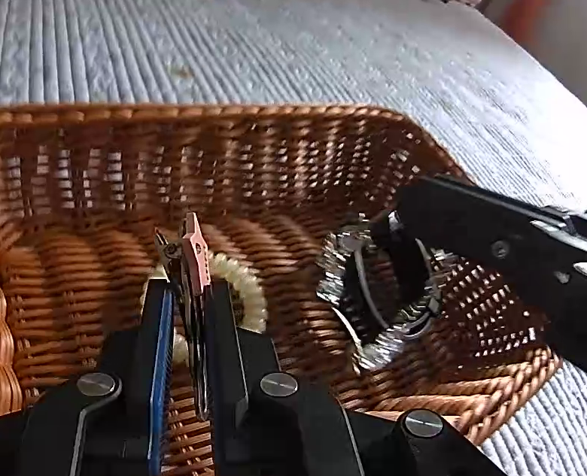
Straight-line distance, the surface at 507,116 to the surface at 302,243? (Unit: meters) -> Just about 0.553 meters.
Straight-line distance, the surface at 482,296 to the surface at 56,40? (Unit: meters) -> Just about 0.360 meters.
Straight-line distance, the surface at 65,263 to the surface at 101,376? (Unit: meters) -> Just about 0.126 meters.
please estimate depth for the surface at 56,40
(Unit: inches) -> Its depth is about 12.4 inches.
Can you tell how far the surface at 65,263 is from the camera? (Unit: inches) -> Estimated at 7.4 inches.
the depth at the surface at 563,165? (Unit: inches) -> 24.5 inches, roughly.
